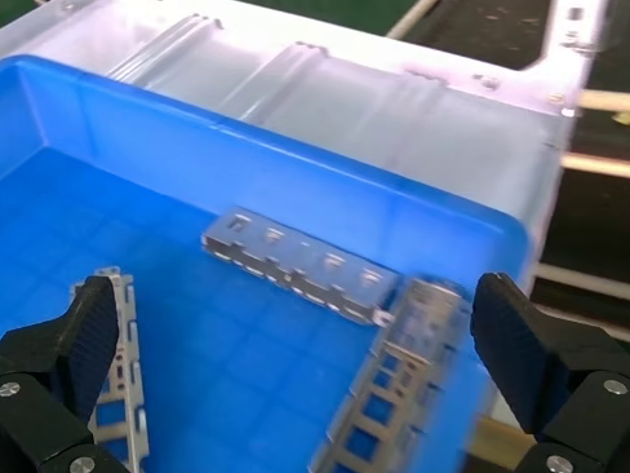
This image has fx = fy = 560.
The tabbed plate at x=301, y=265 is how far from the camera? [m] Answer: Approx. 0.326 meters
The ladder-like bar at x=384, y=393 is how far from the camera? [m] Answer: Approx. 0.276 meters
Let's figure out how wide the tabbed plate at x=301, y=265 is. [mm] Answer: Approx. 36 millimeters
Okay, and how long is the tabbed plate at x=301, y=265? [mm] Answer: Approx. 117 millimeters
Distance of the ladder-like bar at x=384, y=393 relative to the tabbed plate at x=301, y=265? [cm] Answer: Approx. 8.9 centimeters
